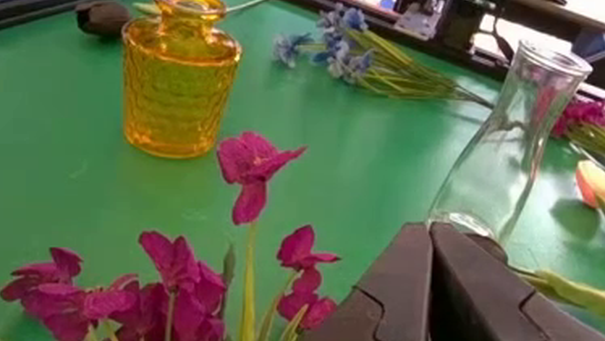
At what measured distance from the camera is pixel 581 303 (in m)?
0.32

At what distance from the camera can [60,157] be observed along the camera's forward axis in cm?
34.0

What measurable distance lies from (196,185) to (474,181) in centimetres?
17.8

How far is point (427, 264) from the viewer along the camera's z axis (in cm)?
8.3

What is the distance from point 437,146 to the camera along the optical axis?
48.6 centimetres

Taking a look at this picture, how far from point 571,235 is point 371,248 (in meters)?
0.19

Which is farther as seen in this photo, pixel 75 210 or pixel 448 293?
pixel 75 210

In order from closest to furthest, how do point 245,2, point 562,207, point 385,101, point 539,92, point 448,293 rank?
point 448,293, point 539,92, point 562,207, point 385,101, point 245,2

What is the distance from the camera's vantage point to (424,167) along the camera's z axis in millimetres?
446

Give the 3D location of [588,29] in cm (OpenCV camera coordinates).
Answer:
(58.2, -28.7, 99.5)

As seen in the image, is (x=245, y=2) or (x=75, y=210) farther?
(x=245, y=2)

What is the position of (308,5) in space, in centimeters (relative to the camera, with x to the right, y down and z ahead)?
(1.0, -23.4, 74.1)

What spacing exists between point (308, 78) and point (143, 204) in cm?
26.7

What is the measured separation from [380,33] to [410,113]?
0.24 meters

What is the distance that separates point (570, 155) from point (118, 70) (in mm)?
463

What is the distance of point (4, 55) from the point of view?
0.42 meters

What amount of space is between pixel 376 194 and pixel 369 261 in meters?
0.07

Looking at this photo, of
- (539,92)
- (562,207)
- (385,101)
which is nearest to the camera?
(539,92)

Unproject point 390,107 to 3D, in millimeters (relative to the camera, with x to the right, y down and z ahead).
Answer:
(92, -65, 534)

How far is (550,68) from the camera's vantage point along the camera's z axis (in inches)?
10.76

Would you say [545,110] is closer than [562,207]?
Yes

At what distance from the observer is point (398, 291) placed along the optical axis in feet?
0.24

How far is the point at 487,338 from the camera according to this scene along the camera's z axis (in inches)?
2.42
